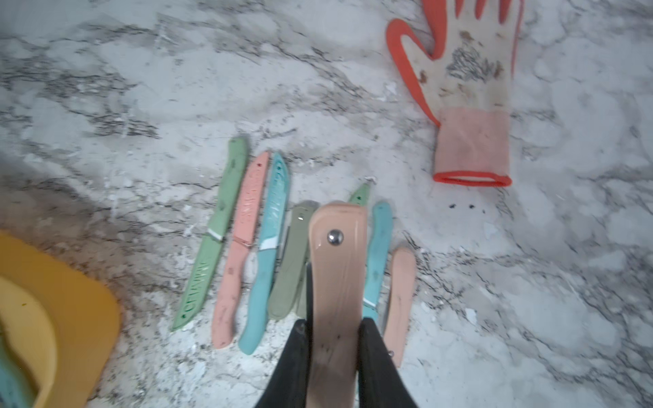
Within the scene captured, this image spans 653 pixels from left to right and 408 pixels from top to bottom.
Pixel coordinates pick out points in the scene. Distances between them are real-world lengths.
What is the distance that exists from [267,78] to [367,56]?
106 mm

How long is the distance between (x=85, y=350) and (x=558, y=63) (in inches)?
19.53

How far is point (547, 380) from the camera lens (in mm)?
216

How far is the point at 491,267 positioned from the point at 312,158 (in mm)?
202

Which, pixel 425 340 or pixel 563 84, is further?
pixel 563 84

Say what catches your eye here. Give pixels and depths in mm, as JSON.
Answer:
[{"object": "glove", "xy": [473, 88], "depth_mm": 221}, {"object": "pink fruit knife", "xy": [336, 283], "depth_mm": 82}]

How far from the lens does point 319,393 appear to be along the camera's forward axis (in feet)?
0.275

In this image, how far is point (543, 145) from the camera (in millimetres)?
237

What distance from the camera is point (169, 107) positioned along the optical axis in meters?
0.228

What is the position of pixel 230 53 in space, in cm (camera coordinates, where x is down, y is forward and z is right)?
(-14.2, 23.5, -10.1)

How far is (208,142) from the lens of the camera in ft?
0.741

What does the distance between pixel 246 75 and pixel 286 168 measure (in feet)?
0.331

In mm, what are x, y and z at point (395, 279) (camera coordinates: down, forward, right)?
(66, 208, 61)

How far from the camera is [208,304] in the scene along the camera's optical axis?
0.212 meters

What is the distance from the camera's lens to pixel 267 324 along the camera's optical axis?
21.2 cm

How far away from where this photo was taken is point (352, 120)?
23.3cm

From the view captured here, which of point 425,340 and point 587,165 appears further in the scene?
point 587,165

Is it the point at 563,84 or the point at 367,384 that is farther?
the point at 563,84
